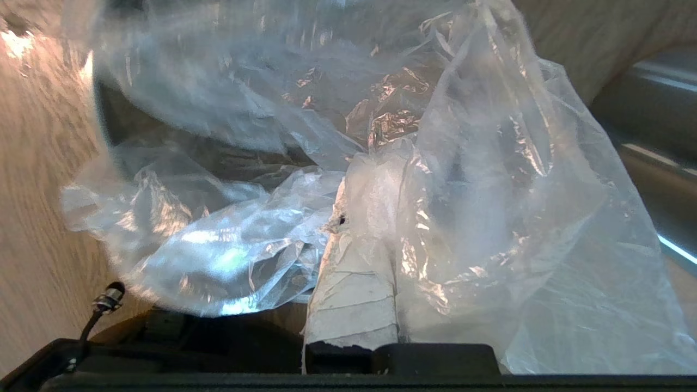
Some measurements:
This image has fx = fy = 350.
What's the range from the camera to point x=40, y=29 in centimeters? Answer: Approximately 47.5 cm.
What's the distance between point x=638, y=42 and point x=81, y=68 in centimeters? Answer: Approximately 73.2 cm.
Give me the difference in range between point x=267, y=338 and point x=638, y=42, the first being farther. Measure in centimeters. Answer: Approximately 17.3 cm.
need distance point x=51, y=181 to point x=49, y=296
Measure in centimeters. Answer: Approximately 27.5 cm.
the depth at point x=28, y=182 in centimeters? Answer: Approximately 57.4 cm.
